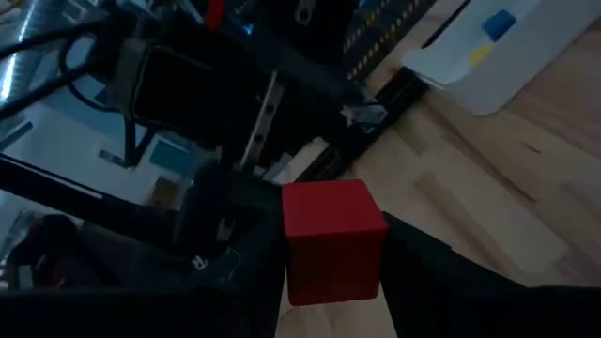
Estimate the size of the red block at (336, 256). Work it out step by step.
Actual span ~ 4.0 cm
Opposite edges: (332, 182), (340, 301)
Apparent span = sqrt((340 - 332)**2 + (301 - 182)**2) = 119 px
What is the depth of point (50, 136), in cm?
368.1
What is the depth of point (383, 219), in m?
0.09
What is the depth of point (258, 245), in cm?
7.6
